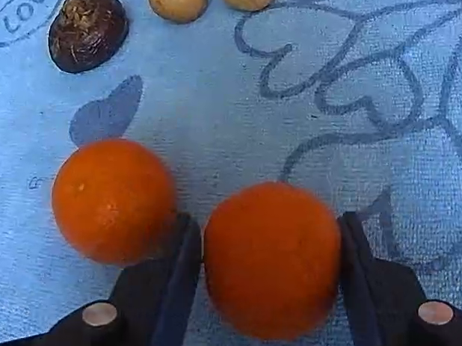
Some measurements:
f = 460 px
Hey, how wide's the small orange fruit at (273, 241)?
3.2 cm

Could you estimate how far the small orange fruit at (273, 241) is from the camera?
9.8 cm

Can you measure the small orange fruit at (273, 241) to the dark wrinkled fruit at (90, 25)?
13.7 cm

